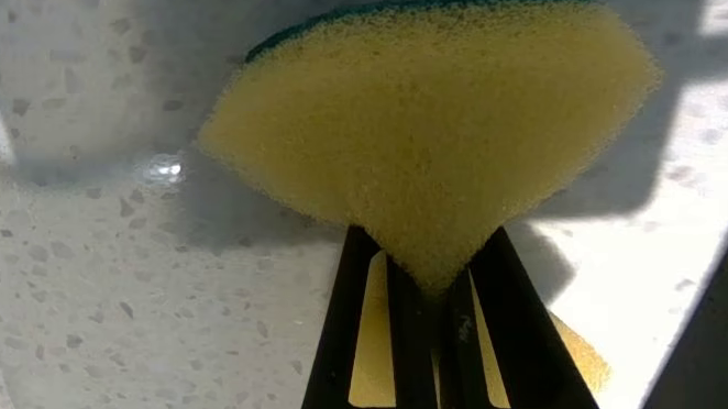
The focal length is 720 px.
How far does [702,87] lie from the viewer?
11.6 centimetres

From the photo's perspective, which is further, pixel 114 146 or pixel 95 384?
pixel 95 384

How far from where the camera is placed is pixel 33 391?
14.9 centimetres

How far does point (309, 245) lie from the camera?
0.428ft

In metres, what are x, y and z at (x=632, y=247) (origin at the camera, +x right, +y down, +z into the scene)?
(0.051, 0.008, 0.136)

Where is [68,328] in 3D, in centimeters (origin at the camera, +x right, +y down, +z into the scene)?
(-5.7, 2.4, 13.8)

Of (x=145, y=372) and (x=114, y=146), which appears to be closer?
(x=114, y=146)

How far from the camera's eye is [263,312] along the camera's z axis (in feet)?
0.456

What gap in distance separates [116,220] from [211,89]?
3.1 cm

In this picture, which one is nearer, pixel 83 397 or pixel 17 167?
pixel 17 167

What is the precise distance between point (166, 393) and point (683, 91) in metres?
0.116

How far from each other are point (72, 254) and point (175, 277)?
0.061ft

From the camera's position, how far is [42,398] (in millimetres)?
150

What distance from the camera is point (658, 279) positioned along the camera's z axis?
14.2 centimetres

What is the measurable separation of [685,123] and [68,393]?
0.429 ft

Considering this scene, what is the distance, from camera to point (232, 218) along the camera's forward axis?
125mm

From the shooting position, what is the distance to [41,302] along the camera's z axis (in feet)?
0.440

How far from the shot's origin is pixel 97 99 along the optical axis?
0.110 meters

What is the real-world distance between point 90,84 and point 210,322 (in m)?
0.053

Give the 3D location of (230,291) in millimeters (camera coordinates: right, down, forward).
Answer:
(-25, 16, 135)

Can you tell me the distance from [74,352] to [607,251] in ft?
0.349
